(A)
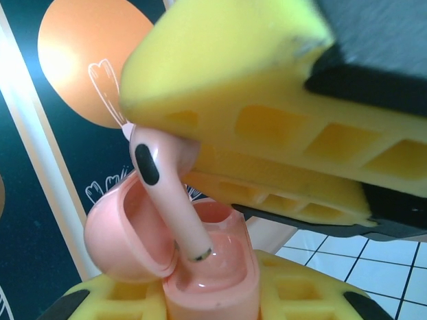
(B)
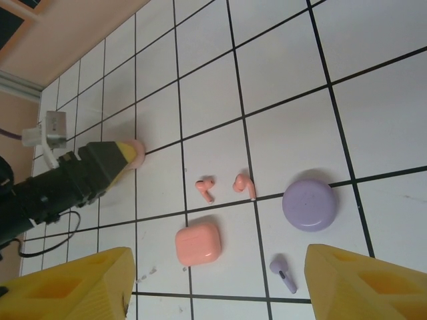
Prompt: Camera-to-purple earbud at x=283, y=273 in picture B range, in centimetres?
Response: 24.7 cm

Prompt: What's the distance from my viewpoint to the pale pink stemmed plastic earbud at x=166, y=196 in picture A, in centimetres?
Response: 5.0 cm

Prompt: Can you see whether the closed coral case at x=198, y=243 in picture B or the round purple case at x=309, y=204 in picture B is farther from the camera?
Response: the closed coral case

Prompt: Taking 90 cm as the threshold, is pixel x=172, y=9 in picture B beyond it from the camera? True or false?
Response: false

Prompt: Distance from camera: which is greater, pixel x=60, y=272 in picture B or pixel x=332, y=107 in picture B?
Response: pixel x=332, y=107 in picture B

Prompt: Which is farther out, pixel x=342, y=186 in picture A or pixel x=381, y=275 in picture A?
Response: pixel x=381, y=275 in picture A

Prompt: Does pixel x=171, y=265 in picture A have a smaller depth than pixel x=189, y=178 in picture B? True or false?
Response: true

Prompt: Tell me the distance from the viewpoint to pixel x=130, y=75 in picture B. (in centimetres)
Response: 48.0 cm

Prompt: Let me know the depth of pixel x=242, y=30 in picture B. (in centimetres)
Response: 34.4 cm

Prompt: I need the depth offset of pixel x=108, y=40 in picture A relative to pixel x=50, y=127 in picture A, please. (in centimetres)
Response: 8.0 cm

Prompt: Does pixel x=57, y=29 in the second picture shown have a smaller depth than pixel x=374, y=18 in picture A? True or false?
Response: false

